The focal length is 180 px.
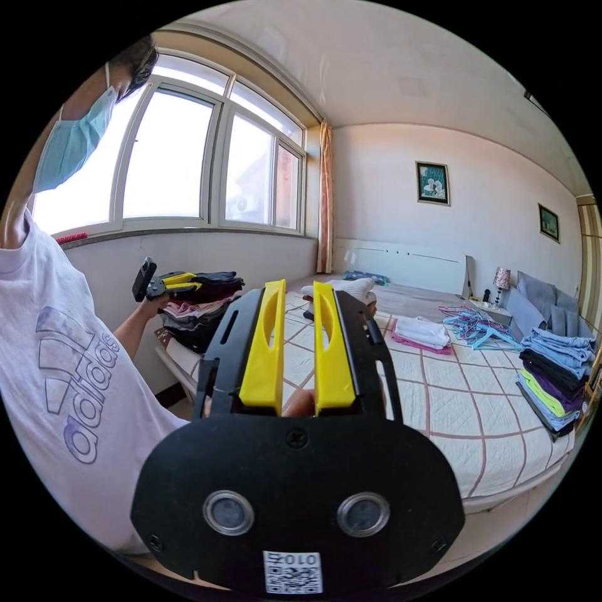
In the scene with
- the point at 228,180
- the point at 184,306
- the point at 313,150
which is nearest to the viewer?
the point at 184,306

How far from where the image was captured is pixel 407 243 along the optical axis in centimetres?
191.4

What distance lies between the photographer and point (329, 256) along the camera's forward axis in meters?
2.20

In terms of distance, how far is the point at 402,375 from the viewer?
49.4 centimetres

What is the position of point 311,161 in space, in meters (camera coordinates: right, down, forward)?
(0.137, -1.990, 1.933)

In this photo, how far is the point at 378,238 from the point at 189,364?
2.38 m

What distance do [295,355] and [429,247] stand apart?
2193 mm

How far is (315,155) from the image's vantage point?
1875 mm

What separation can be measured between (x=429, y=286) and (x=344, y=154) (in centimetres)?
216.2

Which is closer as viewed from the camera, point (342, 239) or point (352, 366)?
point (352, 366)

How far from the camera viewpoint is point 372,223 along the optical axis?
2078mm

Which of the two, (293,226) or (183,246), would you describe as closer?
(183,246)

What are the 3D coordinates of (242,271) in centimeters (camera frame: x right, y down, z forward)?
(-44.8, -26.6, 127.4)

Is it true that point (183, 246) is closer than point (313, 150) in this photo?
Yes

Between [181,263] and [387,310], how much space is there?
4.338 ft

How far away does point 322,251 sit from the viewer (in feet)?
7.20

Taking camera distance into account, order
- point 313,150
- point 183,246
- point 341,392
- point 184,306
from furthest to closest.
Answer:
point 313,150
point 183,246
point 184,306
point 341,392

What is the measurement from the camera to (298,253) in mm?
1890

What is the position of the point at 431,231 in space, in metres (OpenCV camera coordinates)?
(1.620, -0.937, 1.720)

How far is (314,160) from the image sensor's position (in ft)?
6.27

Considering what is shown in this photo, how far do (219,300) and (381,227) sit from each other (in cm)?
219.7

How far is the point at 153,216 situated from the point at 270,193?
1190 millimetres

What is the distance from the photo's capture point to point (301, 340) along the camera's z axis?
732 mm
